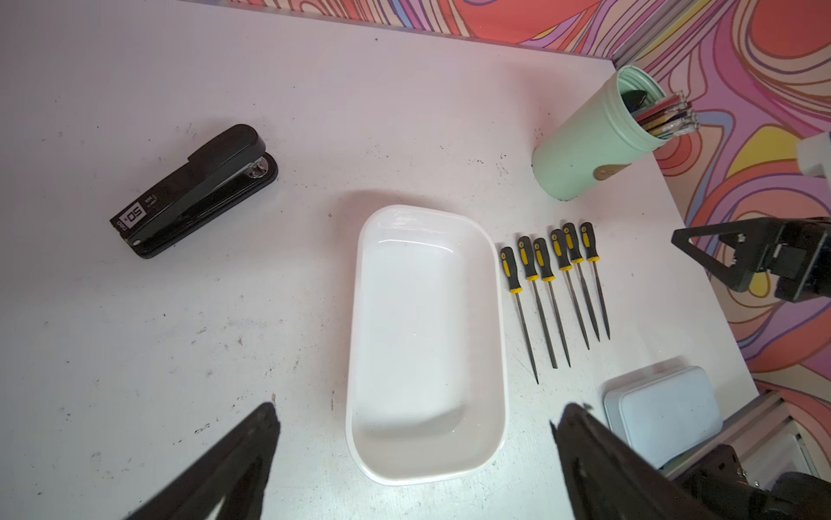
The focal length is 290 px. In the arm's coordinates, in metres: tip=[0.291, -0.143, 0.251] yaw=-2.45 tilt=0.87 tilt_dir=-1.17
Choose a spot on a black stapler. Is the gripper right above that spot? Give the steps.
Black stapler: pixel (229, 168)
Spot straight below the gripper: (351, 387)
Offset right in the picture ≈ -0.132 m
Offset up in the picture ≈ 0.189 m
Picture right, in the arm's axes = (cos(yaw), sin(yaw)) = (cos(-2.45), sin(-2.45)) = (-0.770, -0.638)
Picture up, in the arm's axes = (-sin(yaw), cos(yaw)) = (0.638, -0.770)
Move = offset right × picture right + offset up × picture up = -0.132 × (-0.770, -0.638) + 0.189 × (0.638, -0.770) = (0.222, -0.061) m
New position = tip + move = (0.291, -0.143) + (0.222, -0.061) = (0.513, -0.204) m
Distance to move = √(0.222² + (-0.061)²) = 0.230 m
Lined up (within 0.02 m)? 0.230 ≥ 0.02, so no
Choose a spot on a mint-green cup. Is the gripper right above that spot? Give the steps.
Mint-green cup: pixel (601, 139)
Spot straight below the gripper: (351, 387)
Offset right in the picture ≈ 0.301 m
Offset up in the picture ≈ 0.283 m
Picture right, in the arm's axes = (cos(yaw), sin(yaw)) = (cos(-2.45), sin(-2.45)) = (-0.770, -0.638)
Picture up, in the arm's axes = (-sin(yaw), cos(yaw)) = (0.638, -0.770)
Move = offset right × picture right + offset up × picture up = 0.301 × (-0.770, -0.638) + 0.283 × (0.638, -0.770) = (-0.051, -0.410) m
New position = tip + move = (0.291, -0.143) + (-0.051, -0.410) = (0.240, -0.553) m
Distance to move = √((-0.051)² + (-0.410)²) = 0.413 m
Lined up (within 0.02 m)? 0.413 ≥ 0.02, so no
